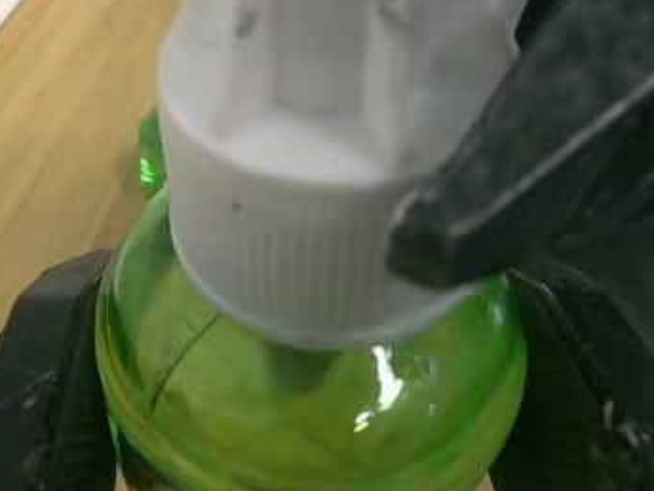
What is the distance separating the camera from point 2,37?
409 millimetres

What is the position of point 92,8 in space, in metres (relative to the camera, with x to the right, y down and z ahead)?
(-0.145, -0.147, 0.445)

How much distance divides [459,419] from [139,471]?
0.029 m

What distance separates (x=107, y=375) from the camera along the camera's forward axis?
2.70 inches

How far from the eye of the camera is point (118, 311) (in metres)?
0.069

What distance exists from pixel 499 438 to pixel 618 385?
0.012m

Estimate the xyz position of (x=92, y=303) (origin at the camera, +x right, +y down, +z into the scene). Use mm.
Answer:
(-23, 6, 73)

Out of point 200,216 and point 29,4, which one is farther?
point 29,4

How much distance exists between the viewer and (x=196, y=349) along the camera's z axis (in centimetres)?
6.4

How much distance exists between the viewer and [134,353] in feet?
0.220

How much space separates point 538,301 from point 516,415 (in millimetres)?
12

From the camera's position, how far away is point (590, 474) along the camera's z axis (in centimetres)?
6.6

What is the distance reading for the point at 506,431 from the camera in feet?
0.238

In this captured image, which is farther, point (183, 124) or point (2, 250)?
point (2, 250)

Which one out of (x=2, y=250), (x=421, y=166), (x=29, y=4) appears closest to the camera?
(x=421, y=166)

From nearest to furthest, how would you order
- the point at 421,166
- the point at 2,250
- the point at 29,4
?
the point at 421,166
the point at 2,250
the point at 29,4

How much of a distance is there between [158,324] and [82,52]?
0.383 metres

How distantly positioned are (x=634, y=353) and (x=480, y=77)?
28 millimetres

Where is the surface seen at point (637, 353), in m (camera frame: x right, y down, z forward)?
(0.027, 0.009, 0.069)

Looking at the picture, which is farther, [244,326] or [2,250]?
[2,250]

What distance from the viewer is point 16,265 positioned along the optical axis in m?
0.294

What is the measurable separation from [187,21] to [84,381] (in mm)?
34

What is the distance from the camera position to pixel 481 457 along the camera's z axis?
0.070 metres
